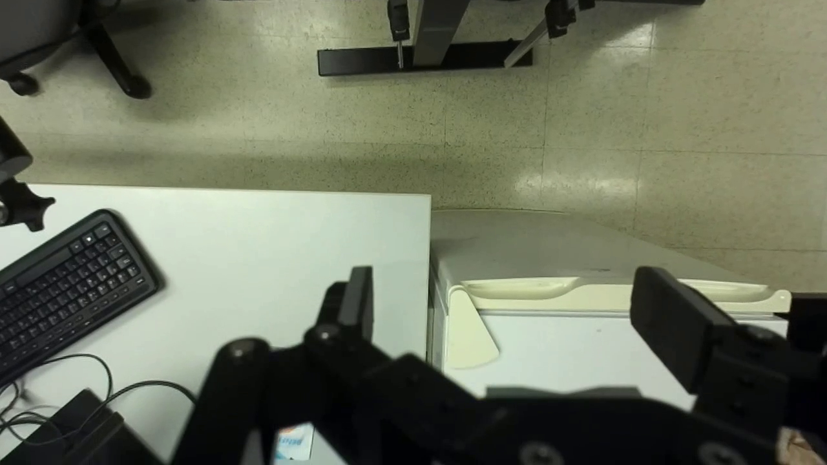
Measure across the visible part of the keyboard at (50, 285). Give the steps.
Actual span ≈ 16.7 cm
Opposite edges: (30, 252), (82, 336)
Span in the image = √((82 − 30)² + (336 − 252)²) = 99 px
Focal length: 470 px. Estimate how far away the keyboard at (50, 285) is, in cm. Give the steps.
Depth = focal length × actual span / span in the image = 470 × 16.7 / 99 = 79.3 cm
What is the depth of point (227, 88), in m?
1.530
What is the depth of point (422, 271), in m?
0.843
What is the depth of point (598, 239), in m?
1.016
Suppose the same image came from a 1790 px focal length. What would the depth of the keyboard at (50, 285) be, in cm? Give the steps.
Depth = focal length × actual span / span in the image = 1790 × 16.7 / 99 = 301.9 cm
